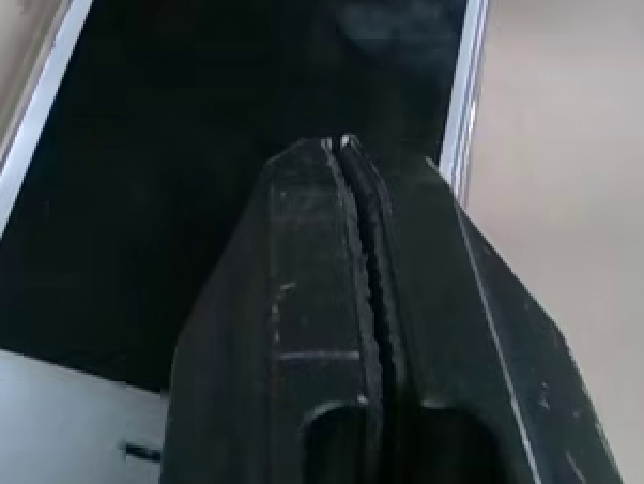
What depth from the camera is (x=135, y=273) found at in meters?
0.099

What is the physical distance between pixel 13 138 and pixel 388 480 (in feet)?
0.198

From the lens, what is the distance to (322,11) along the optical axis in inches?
4.66

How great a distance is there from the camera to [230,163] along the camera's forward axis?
0.351ft

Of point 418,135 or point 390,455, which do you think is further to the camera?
point 418,135

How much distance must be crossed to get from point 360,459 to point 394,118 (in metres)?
0.062

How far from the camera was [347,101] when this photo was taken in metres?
0.115

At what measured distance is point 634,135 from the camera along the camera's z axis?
0.406 feet

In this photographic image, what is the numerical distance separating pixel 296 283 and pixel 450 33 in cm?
6.5

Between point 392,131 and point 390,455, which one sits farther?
point 392,131

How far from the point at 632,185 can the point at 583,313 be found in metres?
0.022

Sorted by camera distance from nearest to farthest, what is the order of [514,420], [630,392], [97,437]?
[514,420] < [97,437] < [630,392]

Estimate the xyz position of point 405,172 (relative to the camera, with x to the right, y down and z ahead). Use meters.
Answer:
(0.009, -0.007, 0.088)

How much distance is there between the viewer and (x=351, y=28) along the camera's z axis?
0.119 meters

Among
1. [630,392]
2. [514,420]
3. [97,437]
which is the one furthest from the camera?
[630,392]

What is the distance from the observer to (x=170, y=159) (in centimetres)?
10.5

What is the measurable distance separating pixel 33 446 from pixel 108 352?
0.012 metres

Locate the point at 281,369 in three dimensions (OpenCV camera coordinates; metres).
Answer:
(-0.003, 0.009, 0.062)

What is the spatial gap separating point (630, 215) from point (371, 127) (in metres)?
0.038

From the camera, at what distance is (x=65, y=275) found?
0.314 ft

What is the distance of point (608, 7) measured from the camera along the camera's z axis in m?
0.131

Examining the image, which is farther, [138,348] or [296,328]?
[138,348]

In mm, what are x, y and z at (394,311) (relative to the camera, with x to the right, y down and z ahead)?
(6, 5, 67)
